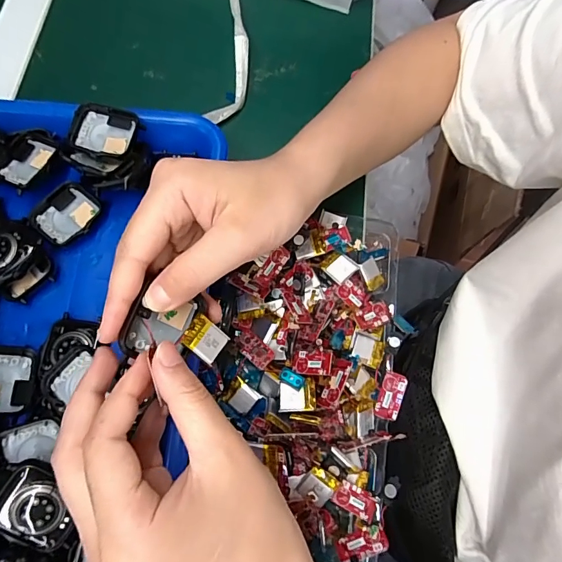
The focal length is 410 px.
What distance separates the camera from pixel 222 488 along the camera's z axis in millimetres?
165

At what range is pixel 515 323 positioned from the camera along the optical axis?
0.299 m

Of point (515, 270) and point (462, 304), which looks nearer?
point (515, 270)

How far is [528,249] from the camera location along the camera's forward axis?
0.268 m

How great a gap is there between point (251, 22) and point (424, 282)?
0.332 metres

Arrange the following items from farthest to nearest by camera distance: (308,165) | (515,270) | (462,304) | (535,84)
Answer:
(462,304) → (515,270) → (535,84) → (308,165)

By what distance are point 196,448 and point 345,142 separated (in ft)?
0.598

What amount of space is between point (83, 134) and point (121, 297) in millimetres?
157

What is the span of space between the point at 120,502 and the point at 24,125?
272mm

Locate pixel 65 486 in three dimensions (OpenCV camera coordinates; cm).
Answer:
(-8.6, 8.2, 16.4)

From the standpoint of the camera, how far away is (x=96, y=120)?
28.5 cm

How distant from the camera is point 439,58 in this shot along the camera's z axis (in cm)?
29.1

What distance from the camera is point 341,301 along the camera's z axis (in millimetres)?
277

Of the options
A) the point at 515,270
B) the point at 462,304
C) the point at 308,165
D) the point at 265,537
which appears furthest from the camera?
the point at 462,304

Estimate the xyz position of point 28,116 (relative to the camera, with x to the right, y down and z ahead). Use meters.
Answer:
(-0.180, -0.118, 0.293)

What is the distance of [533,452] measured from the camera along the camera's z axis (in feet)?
0.826

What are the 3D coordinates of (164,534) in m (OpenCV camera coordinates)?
(-0.042, 0.091, 0.148)

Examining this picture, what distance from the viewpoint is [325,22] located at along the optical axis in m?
0.378

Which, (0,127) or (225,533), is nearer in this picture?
(225,533)

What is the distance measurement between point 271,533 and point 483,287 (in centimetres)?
23.4

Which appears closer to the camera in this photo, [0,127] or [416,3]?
[0,127]

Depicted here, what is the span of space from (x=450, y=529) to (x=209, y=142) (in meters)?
0.352

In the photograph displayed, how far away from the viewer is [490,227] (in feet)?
2.163
